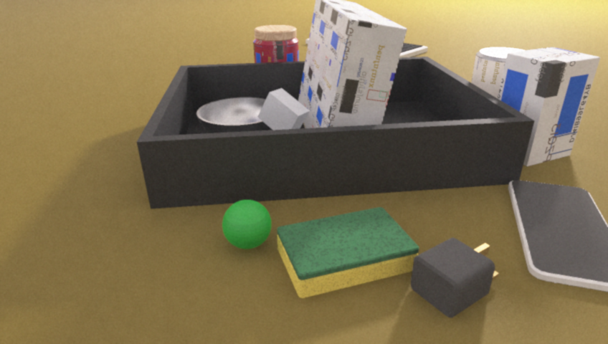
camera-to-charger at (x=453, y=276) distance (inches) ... 11.6
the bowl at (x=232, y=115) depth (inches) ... 24.8
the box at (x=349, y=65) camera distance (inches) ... 16.8
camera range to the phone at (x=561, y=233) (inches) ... 14.9
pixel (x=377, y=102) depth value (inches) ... 17.6
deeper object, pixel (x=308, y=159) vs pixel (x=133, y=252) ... pixel (x=308, y=159)
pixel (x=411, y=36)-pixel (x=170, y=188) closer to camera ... pixel (x=170, y=188)
